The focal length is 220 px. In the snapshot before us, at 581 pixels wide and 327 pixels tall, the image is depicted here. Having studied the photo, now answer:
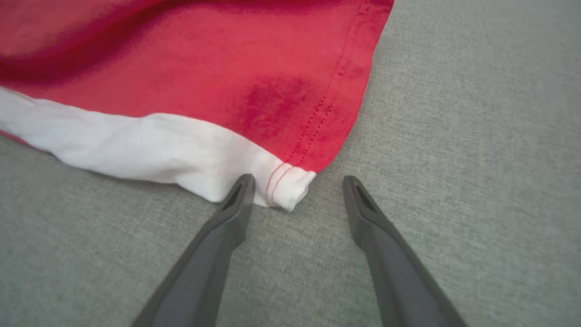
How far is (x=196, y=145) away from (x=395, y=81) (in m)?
0.117

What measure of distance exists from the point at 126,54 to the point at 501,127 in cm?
20.3

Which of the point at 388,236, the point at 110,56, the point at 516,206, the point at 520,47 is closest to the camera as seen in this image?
the point at 388,236

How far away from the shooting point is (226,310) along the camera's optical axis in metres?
0.083

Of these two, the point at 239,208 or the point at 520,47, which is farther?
the point at 520,47

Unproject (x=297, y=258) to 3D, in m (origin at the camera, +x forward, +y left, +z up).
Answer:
(0.090, -0.003, -0.038)

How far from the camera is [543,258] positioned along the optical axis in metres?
0.084

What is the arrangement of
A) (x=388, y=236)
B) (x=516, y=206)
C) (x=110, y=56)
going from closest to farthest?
1. (x=388, y=236)
2. (x=516, y=206)
3. (x=110, y=56)

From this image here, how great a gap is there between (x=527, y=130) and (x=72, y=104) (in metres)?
0.243

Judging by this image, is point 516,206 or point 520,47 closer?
point 516,206

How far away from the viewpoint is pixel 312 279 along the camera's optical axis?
86mm

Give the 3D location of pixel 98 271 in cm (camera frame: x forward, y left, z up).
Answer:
(9.3, 8.2, -4.6)

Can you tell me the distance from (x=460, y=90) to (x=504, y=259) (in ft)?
0.301

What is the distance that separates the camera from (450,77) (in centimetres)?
13.4

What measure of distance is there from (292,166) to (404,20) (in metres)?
0.159

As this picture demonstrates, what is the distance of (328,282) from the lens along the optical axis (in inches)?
3.37

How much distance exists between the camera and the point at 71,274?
3.67 inches

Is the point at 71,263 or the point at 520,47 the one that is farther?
the point at 520,47

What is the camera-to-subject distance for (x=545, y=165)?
0.338 feet

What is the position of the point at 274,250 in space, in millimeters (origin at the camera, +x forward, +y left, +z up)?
(92, 7, -35)

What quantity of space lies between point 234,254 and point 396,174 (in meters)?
0.080

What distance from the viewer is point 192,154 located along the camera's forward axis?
0.091 metres

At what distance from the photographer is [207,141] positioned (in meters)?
0.092
